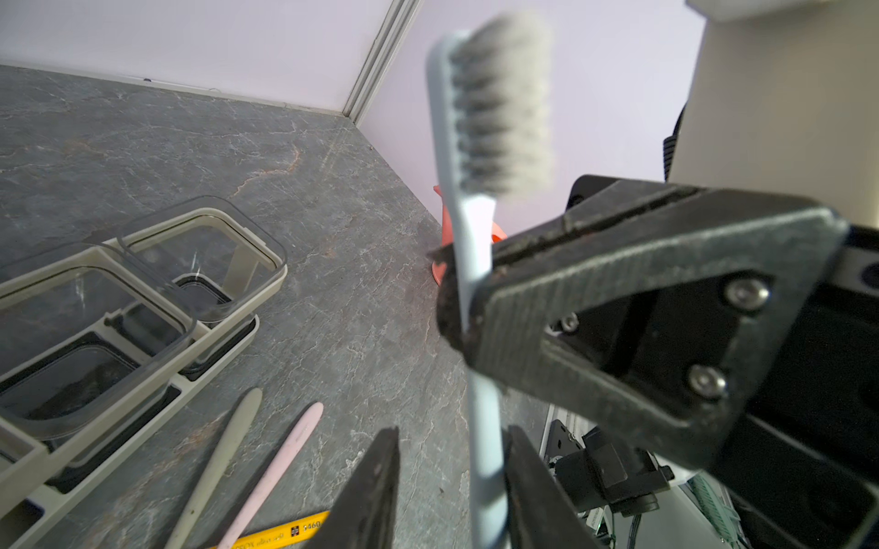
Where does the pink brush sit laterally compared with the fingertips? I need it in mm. 122 to the left
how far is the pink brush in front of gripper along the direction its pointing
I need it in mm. 132
